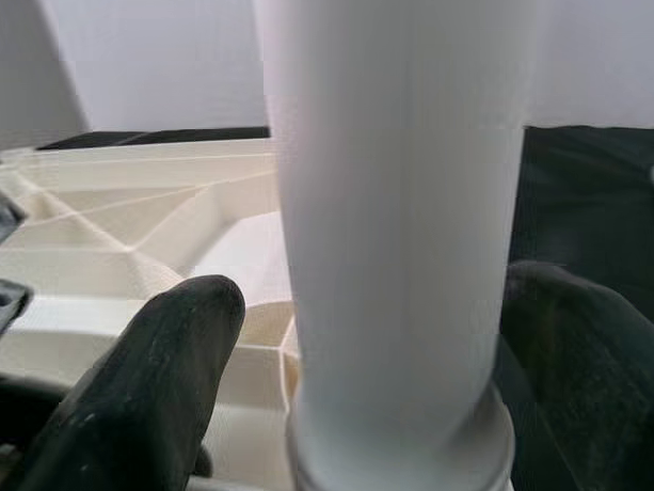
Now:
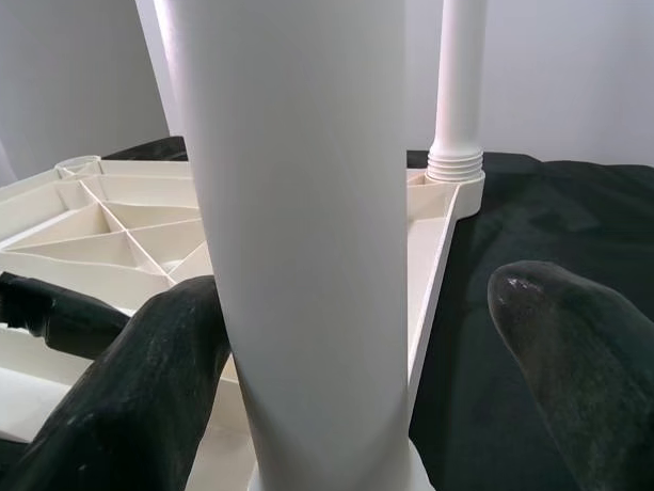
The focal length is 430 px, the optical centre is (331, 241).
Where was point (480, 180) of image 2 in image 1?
hidden
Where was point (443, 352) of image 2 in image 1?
hidden
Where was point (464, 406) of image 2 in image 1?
hidden
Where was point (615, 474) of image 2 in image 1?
on the gripper
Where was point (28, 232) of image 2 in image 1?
out of view
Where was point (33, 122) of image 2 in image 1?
out of view
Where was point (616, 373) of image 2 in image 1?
on the gripper
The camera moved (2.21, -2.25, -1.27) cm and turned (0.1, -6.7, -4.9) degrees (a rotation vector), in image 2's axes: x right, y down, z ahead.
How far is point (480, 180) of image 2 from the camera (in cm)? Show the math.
Match in image 1: hidden, so can't triangulate
Depth by eye ≈ 40.5 cm
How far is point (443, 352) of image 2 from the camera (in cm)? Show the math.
Match in image 1: hidden, so can't triangulate
Depth by eye ≈ 25.0 cm
